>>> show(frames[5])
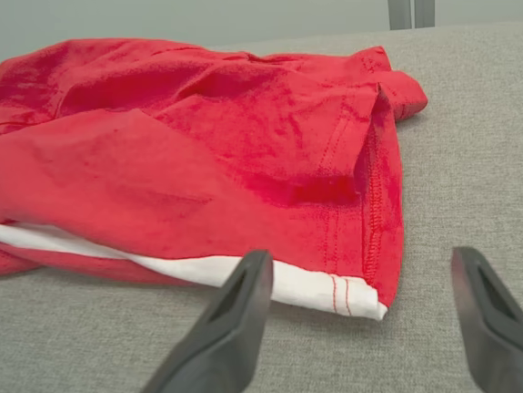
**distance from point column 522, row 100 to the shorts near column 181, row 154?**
218 millimeters

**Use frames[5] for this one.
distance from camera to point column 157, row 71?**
300 millimeters

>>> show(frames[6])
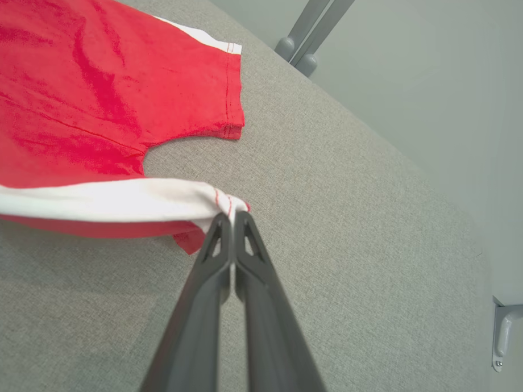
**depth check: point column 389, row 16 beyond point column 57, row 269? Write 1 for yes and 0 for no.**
1

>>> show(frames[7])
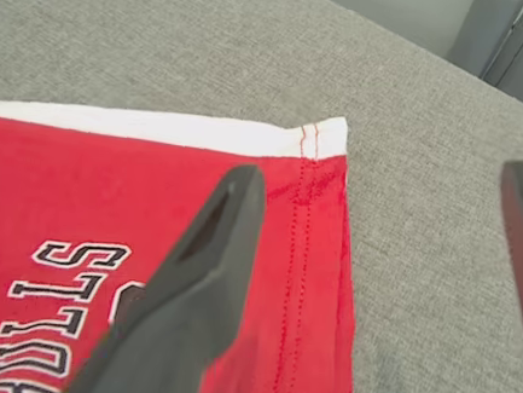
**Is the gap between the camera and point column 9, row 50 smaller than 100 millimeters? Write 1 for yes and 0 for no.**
0

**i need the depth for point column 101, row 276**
203 millimeters

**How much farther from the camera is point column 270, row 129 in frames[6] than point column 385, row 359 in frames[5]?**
160 millimeters

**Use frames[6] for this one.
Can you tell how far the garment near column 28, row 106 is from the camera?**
209 millimeters

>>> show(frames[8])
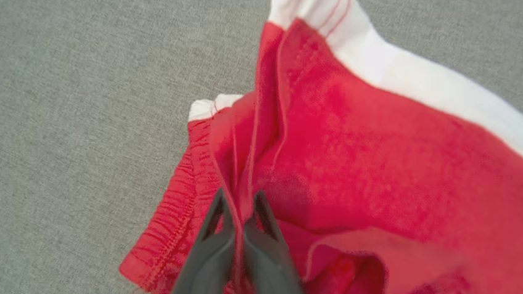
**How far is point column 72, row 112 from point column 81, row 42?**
46 millimeters

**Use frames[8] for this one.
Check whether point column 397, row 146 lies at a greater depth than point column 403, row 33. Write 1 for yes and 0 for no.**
0

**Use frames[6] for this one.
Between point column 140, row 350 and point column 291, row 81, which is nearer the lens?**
point column 140, row 350

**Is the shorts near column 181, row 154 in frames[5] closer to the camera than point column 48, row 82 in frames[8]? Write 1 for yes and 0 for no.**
0

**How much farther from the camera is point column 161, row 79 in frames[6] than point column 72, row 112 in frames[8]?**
102 millimeters

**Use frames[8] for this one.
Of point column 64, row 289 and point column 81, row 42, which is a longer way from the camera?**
point column 81, row 42

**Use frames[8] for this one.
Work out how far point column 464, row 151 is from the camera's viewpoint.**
164 millimeters

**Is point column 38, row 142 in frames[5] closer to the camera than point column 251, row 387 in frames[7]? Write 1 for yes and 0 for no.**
0

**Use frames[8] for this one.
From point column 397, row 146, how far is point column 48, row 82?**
208 millimeters

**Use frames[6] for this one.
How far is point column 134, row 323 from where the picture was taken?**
203 millimeters

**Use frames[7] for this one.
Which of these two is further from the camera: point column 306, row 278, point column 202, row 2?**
point column 202, row 2

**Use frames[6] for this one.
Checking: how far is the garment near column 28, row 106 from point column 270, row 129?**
242 millimeters

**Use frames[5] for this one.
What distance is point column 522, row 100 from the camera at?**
276 millimeters

